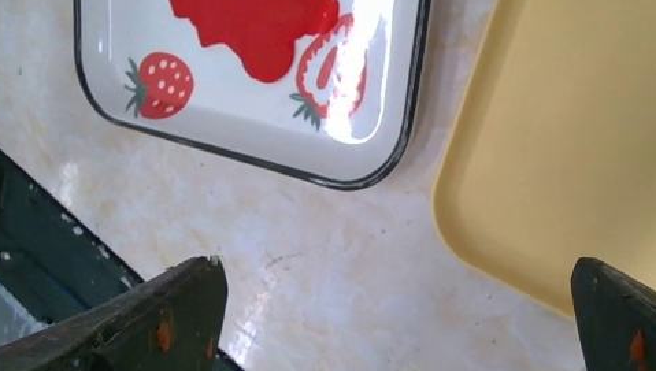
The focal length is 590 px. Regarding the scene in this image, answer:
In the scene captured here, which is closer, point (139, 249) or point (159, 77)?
point (159, 77)

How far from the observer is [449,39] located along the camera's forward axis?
293 millimetres

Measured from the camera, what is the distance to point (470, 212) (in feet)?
0.993

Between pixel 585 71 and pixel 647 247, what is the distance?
85 millimetres

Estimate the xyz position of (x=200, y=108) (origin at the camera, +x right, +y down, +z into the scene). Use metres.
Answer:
(-0.080, -0.050, 0.397)

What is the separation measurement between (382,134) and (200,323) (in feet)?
0.667

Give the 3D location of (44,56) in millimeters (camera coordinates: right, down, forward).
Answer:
(-215, -99, 486)

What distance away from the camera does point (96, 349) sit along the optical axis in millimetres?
95

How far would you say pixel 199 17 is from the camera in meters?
0.382

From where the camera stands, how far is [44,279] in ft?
1.757

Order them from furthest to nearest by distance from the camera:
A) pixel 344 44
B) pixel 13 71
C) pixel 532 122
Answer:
pixel 13 71 → pixel 344 44 → pixel 532 122

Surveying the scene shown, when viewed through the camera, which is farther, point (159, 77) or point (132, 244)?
point (132, 244)

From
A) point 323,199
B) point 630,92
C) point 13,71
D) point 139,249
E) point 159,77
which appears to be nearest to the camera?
point 630,92

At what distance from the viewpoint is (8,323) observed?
0.585m

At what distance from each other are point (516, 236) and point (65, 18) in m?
0.366

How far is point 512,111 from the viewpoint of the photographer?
27.9 cm

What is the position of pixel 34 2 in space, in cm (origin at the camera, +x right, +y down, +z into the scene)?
(-21.9, -13.9, 47.9)

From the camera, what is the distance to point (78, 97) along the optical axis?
0.473m

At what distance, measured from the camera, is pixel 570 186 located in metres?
0.270

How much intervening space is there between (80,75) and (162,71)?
6.7 cm

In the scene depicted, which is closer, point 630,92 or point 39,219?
point 630,92

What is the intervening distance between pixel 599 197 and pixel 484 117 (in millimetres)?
68

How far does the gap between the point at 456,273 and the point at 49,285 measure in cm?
37.4
